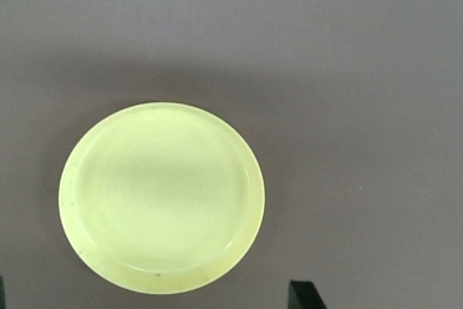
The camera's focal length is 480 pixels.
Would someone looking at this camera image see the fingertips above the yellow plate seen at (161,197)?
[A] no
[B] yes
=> A
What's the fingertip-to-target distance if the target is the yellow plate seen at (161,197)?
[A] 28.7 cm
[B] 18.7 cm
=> A
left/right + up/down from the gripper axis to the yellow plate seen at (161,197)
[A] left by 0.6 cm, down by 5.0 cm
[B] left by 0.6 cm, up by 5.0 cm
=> A
